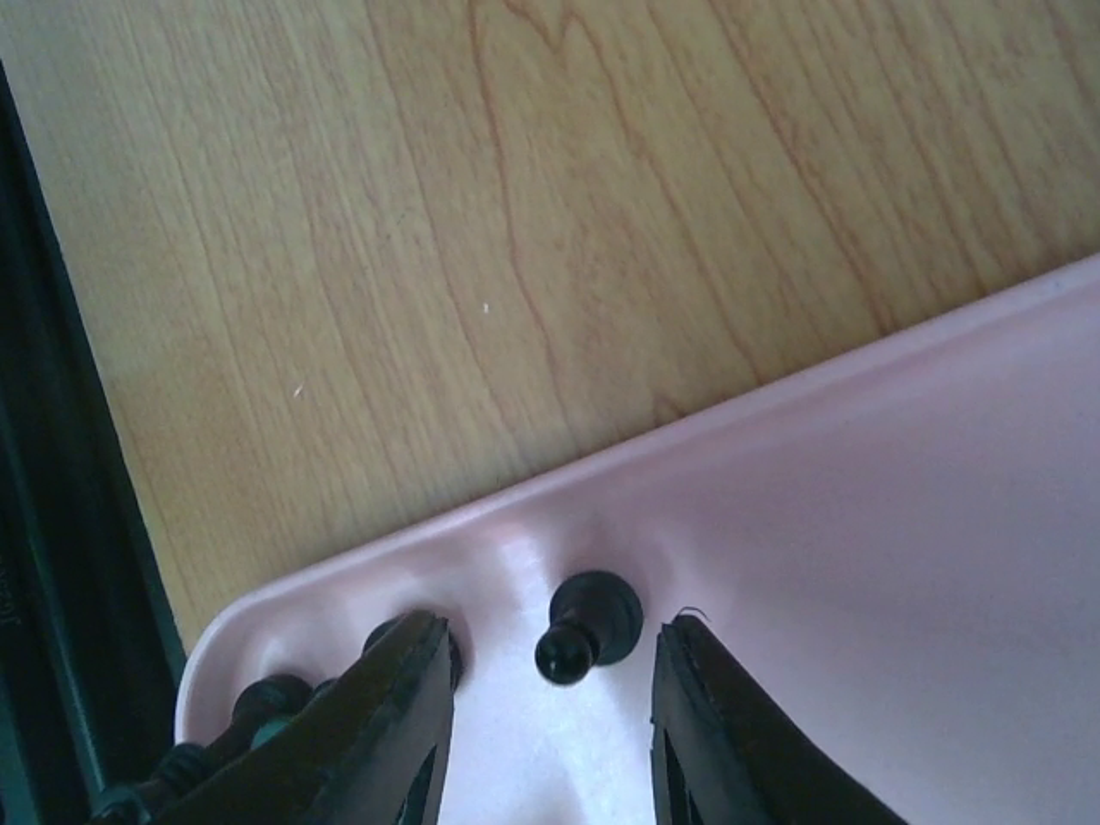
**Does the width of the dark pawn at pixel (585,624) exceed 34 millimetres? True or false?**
False.

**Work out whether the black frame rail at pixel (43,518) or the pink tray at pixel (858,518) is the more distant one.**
The black frame rail.

